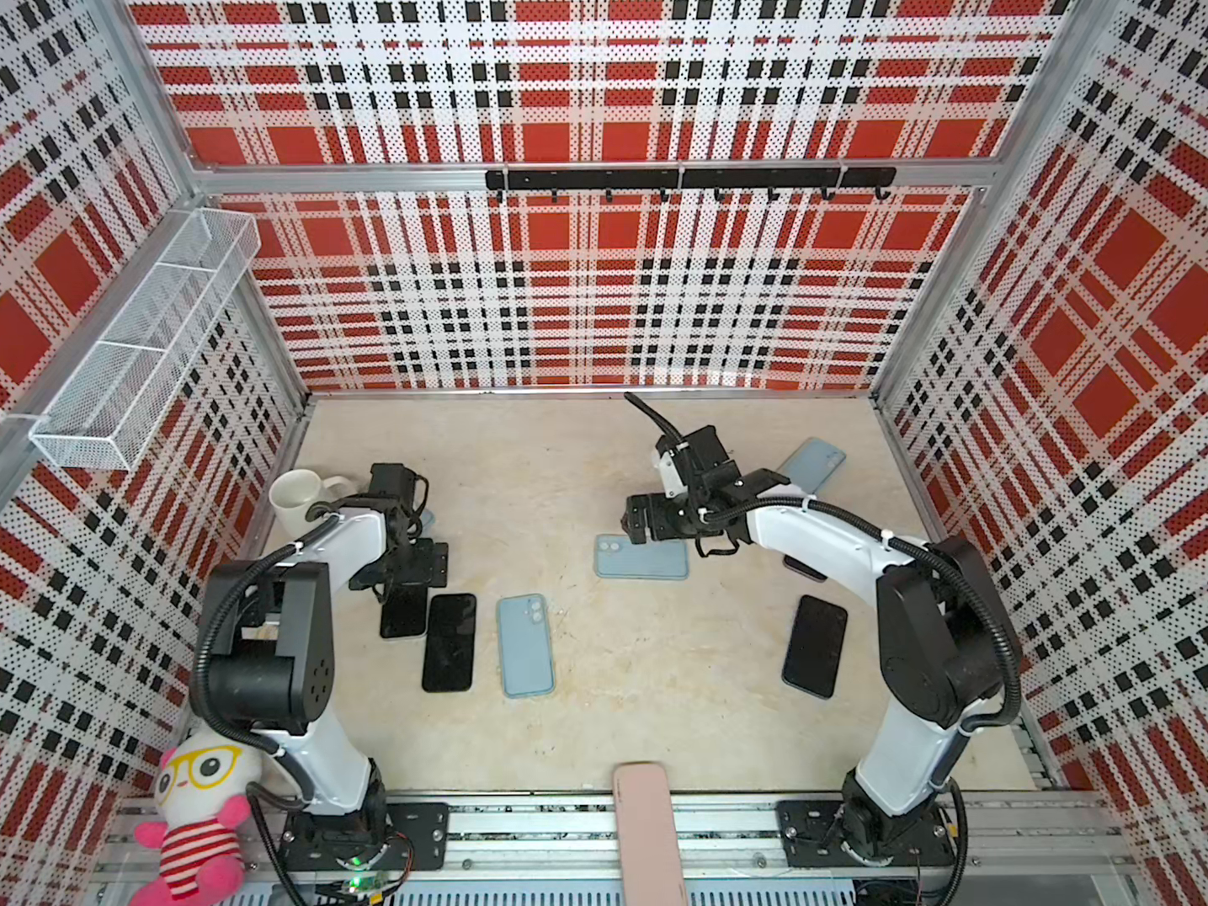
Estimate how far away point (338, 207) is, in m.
0.964
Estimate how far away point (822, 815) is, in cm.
75.6
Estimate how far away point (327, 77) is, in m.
0.819
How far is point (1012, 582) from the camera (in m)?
0.928
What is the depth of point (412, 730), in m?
0.829
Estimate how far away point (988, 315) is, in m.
0.968
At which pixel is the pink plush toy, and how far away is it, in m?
(196, 839), 0.696 m
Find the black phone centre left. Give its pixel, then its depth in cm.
(452, 617), 92.9 cm
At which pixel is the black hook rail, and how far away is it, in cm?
(824, 180), 89.7 cm
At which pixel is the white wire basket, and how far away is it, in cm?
(100, 416), 69.5 cm
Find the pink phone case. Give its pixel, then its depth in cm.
(649, 850), 72.4 cm
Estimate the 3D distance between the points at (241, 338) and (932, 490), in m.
1.269
